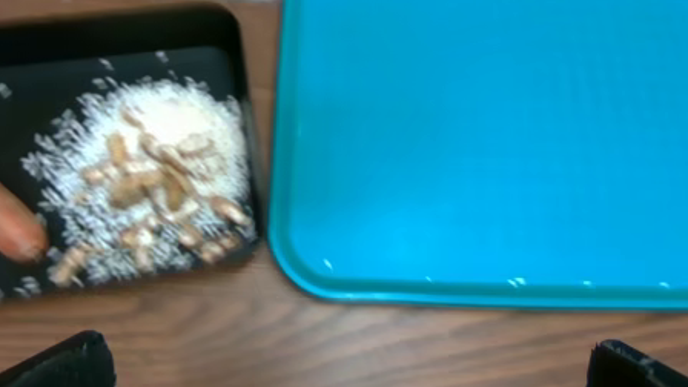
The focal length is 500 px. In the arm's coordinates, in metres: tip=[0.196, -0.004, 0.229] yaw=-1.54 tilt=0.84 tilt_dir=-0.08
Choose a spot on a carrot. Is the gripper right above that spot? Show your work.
Carrot: pixel (14, 232)
Spot straight below the gripper: (304, 372)
Gap right in the image: about -0.177 m
Gap up in the image: about 0.076 m
Image right, in the arm's axes = (cos(yaw), sin(yaw)) = (cos(-1.54), sin(-1.54)) = (0.031, -1.000)
Image up, in the arm's axes = (-sin(yaw), cos(yaw)) = (1.000, 0.031)
Move = gap right * image right + gap up * image up = -0.177 * (0.031, -1.000) + 0.076 * (1.000, 0.031) = (0.071, 0.179) m
Target = tip + move = (0.196, -0.004) + (0.071, 0.179) = (0.267, 0.175) m
Distance to move = sqrt(0.071^2 + 0.179^2) = 0.193 m
Lined up (within 0.02 m)? 0.193 >= 0.02, so no
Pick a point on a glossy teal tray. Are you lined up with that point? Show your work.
Glossy teal tray: pixel (532, 155)
Spot straight below the gripper: (304, 372)
Gap right in the image: about 0.169 m
Gap up in the image: about 0.158 m
Image right, in the arm's axes = (cos(yaw), sin(yaw)) = (cos(-1.54), sin(-1.54)) = (0.031, -1.000)
Image up, in the arm's axes = (-sin(yaw), cos(yaw)) = (1.000, 0.031)
Move = gap right * image right + gap up * image up = 0.169 * (0.031, -1.000) + 0.158 * (1.000, 0.031) = (0.163, -0.164) m
Target = tip + move = (0.196, -0.004) + (0.163, -0.164) = (0.359, -0.168) m
Distance to move = sqrt(0.163^2 + (-0.164)^2) = 0.231 m
Lined up (within 0.02 m)? 0.231 >= 0.02, so no
